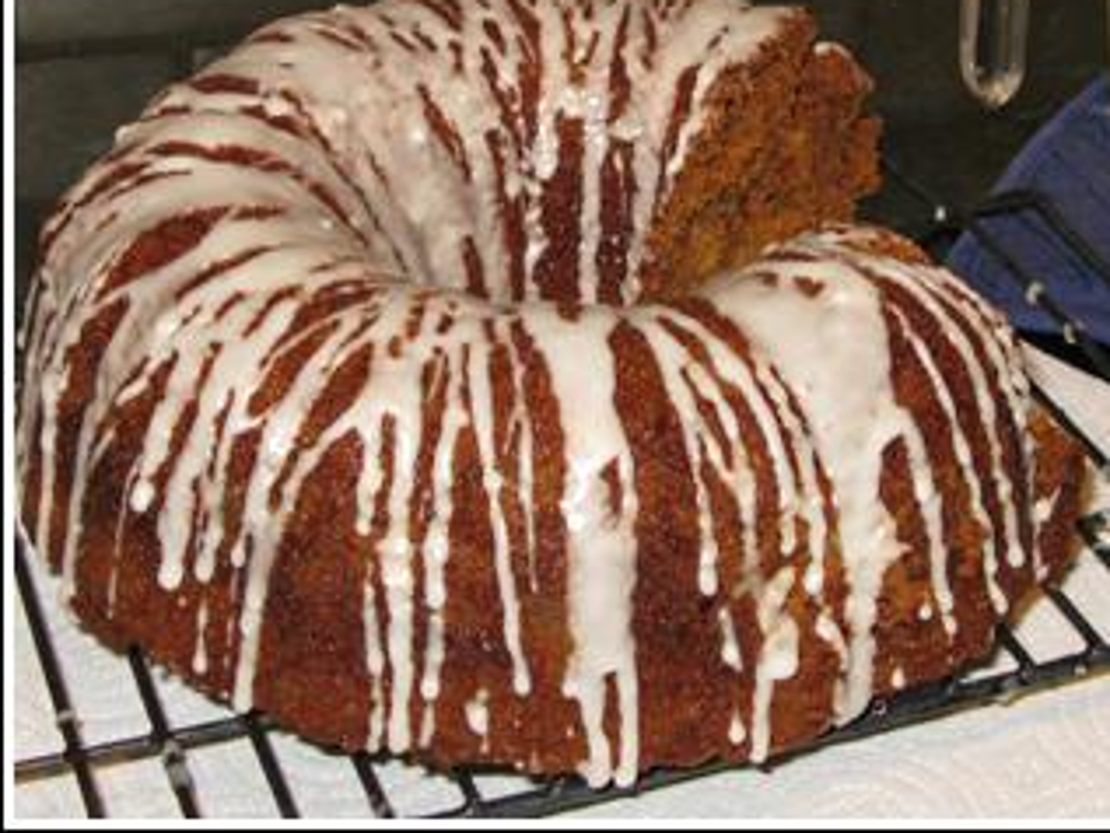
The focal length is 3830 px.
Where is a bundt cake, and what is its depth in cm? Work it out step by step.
Location: (523, 393)
Endpoints: (29, 320), (1069, 467)
Size in the image = √((1069 − 29)² + (467 − 320)²) = 1050 px
Physical size ≈ 24.1 cm
Depth = focal length × physical size ÷ size in the image = 3830 × 24.1 ÷ 1050 = 87.9 cm
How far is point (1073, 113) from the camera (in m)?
1.120
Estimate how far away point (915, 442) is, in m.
0.883
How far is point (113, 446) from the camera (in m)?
0.882
